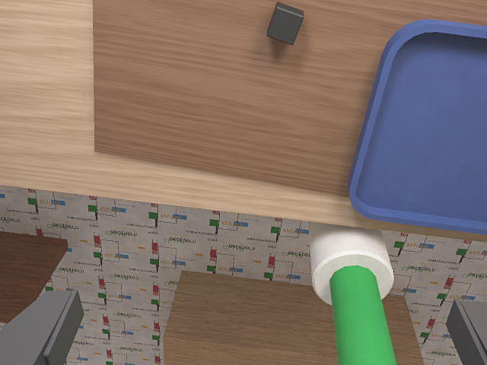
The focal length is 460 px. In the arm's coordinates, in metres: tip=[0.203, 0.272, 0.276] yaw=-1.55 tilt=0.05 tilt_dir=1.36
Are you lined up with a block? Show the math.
Block: at (285, 23)
Where the gripper would land: (278, 35)
Error right in the image ≈ 0.005 m
Error up in the image ≈ 0.015 m
Image right, in the arm's axes = (cos(yaw), sin(yaw)) = (cos(-1.55), sin(-1.55)) = (0.021, -1.000)
Image up, in the arm's axes = (-sin(yaw), cos(yaw)) = (1.000, 0.021)
Move = error right × image right + error up × image up = 0.005 × (0.021, -1.000) + 0.015 × (1.000, 0.021) = (0.015, -0.005) m
New position = tip + move = (0.203, 0.272) + (0.015, -0.005) = (0.218, 0.267) m
Distance to move = √(0.015² + (-0.005)²) = 0.016 m
Lined up (within 0.02 m)? 0.016 < 0.02, so yes
